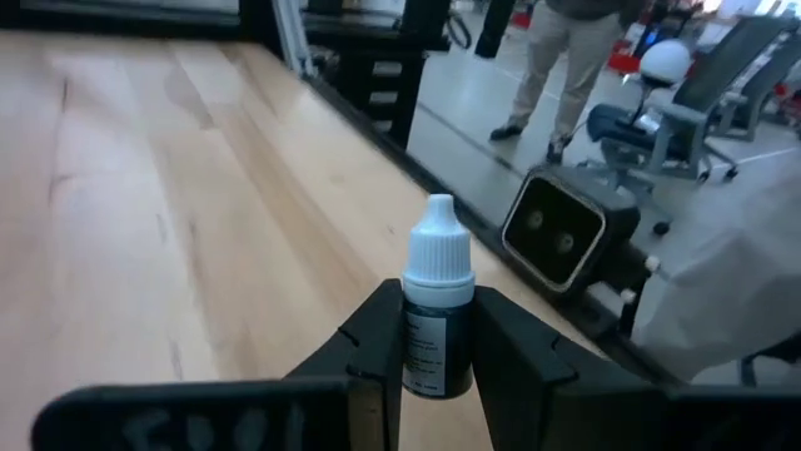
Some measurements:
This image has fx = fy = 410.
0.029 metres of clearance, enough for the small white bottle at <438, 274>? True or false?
True

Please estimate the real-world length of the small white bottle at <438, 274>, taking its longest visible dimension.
0.048 metres

